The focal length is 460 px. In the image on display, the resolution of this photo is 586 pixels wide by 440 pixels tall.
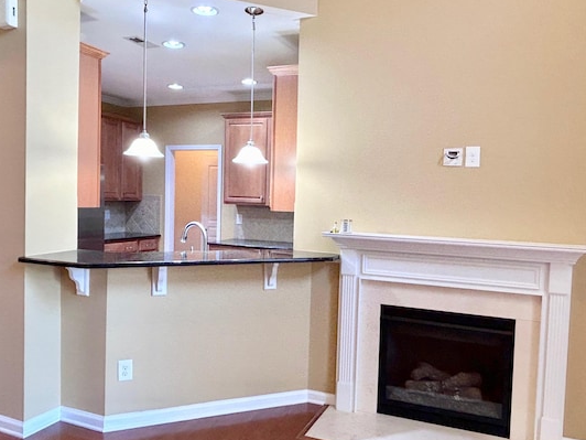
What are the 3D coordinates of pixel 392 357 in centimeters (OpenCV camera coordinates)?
(65, 90, 299)

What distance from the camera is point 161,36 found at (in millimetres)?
3528

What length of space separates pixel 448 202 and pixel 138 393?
7.23 feet

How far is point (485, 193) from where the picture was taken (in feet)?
8.89

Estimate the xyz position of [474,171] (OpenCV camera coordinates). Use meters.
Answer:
(1.09, -0.29, 2.73)

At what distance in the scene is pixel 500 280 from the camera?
2.62 metres

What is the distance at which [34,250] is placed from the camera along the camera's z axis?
2660mm

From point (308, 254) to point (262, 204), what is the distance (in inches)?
79.8

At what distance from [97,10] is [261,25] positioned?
1089 millimetres

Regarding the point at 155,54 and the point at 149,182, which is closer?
the point at 155,54

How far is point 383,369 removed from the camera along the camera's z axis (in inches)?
117

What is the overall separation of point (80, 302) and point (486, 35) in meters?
2.87

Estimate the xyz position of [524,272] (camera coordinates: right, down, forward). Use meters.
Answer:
(1.31, 0.30, 2.57)

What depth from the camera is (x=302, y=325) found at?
10.3 feet

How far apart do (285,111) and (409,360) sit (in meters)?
2.12

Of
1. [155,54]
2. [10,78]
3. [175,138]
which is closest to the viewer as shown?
[10,78]

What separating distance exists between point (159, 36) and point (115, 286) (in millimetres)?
1971

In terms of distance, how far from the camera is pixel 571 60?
252cm

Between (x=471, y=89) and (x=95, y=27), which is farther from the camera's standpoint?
(x=95, y=27)

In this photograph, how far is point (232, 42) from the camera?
3.62m

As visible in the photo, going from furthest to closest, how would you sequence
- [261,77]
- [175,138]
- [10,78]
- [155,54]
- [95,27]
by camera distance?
[175,138] → [261,77] → [155,54] → [95,27] → [10,78]

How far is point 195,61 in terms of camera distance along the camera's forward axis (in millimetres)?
4189

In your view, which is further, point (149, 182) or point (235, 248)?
point (149, 182)
